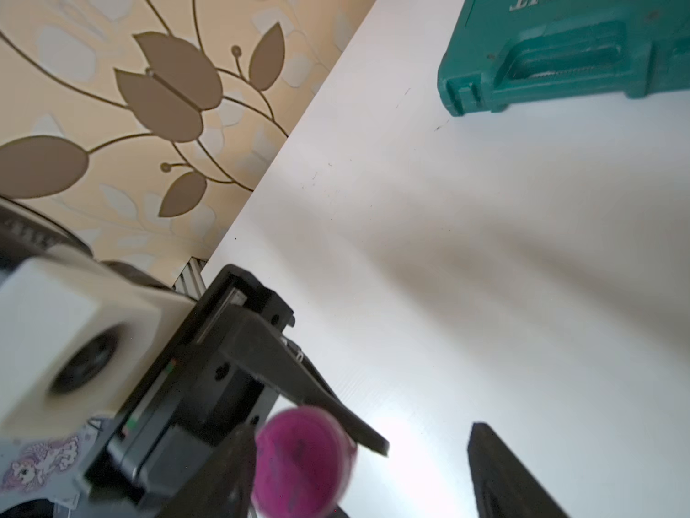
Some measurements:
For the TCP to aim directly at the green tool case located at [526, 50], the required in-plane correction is 15.5 centimeters right and 13.1 centimeters up.
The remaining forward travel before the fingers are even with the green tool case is 27.8 centimeters.
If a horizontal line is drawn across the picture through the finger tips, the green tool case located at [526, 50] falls above it.
